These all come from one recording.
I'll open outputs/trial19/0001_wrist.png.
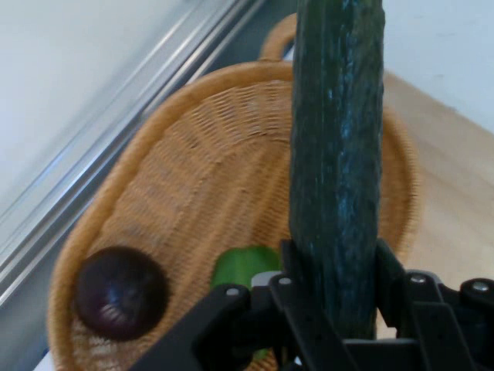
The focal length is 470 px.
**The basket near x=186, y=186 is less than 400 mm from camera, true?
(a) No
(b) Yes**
a

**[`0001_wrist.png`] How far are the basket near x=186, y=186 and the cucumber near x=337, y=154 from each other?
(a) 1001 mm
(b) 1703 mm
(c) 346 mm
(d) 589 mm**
c

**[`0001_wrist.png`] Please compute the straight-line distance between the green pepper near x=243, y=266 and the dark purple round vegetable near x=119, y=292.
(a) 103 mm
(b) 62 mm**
a

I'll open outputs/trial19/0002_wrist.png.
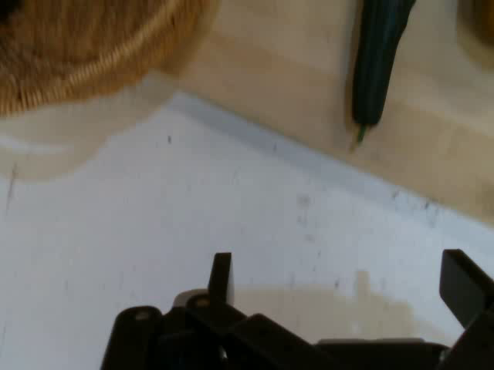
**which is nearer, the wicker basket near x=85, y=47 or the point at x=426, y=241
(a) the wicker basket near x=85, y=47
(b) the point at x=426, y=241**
b

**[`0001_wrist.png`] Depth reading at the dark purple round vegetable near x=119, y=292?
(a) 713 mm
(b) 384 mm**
b

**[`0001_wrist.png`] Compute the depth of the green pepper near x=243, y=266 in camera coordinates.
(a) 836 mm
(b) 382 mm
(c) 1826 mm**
b

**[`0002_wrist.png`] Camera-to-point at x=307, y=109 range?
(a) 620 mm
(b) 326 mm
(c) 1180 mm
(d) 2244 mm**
b

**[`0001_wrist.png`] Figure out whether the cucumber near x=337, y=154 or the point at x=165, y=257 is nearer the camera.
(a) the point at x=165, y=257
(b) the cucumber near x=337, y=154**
b

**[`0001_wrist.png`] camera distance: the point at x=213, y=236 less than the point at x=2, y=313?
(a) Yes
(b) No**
a

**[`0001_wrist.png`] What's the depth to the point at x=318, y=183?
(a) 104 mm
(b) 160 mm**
b

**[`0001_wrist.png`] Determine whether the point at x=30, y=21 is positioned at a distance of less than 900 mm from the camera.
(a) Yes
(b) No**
a

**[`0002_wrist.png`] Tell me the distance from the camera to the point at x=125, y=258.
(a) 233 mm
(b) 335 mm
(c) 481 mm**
b

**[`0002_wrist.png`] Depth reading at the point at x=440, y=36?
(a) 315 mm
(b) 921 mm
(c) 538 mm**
a

